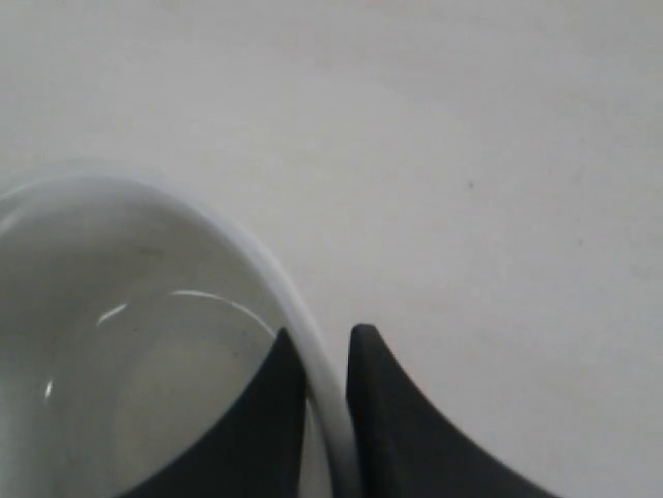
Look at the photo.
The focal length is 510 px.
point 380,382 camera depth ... 4 inches.
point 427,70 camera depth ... 12 inches.
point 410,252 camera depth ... 11 inches.
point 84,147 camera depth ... 16 inches.
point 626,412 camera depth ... 9 inches.
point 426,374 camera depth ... 11 inches.
